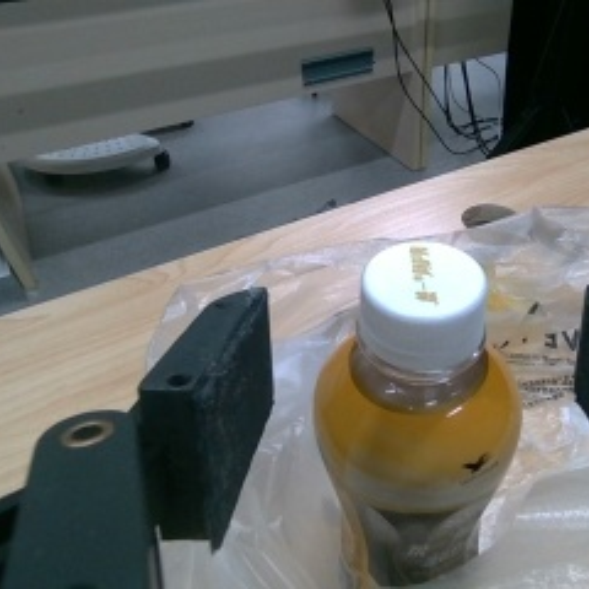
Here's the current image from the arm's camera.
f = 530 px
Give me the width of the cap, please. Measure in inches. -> 1.1
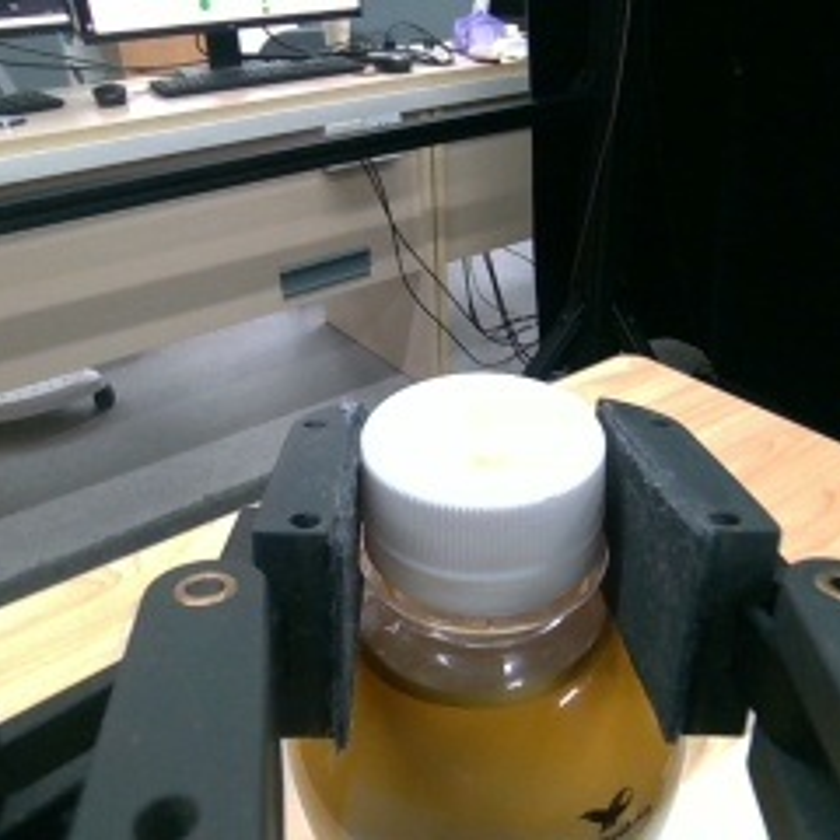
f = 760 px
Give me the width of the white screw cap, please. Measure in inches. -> 1.1
